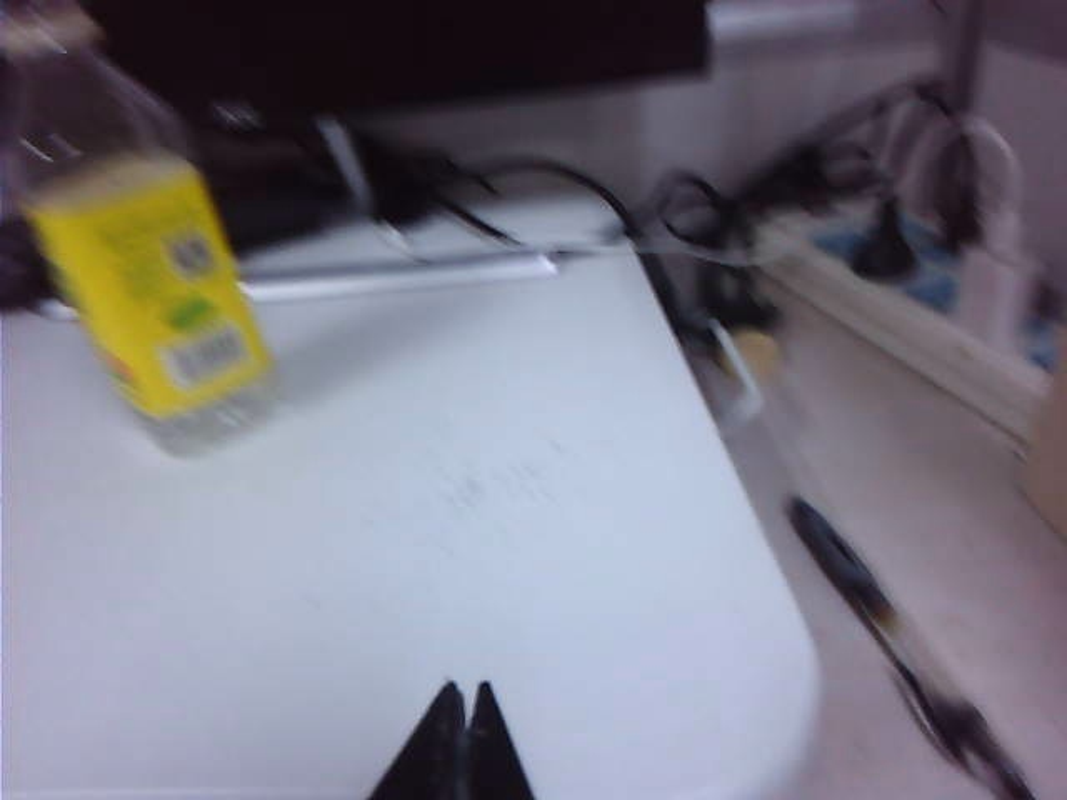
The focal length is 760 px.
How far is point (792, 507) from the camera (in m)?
0.326
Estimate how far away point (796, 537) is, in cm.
31.7
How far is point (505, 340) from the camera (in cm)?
37.3
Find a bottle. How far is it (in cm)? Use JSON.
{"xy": [112, 195], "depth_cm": 26.8}
